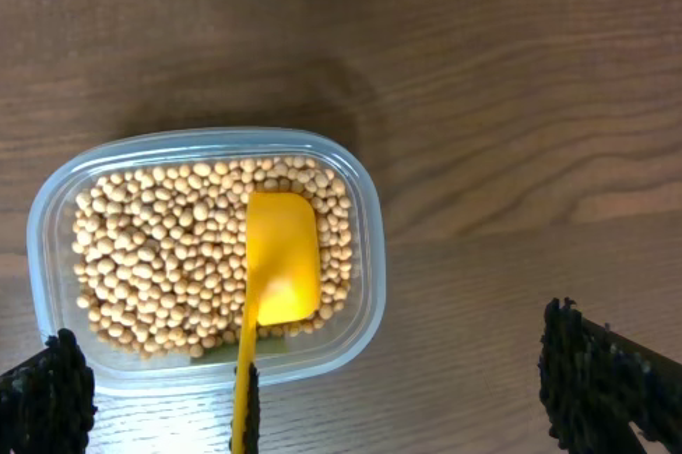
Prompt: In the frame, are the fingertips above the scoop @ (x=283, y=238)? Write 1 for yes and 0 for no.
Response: 0

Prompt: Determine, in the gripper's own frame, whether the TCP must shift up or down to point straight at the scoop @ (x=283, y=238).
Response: down

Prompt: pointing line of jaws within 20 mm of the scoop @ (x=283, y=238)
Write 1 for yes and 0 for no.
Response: 0

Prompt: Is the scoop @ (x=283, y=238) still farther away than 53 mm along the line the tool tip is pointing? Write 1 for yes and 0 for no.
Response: 1

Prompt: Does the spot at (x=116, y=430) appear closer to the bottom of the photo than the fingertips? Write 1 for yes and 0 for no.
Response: 1

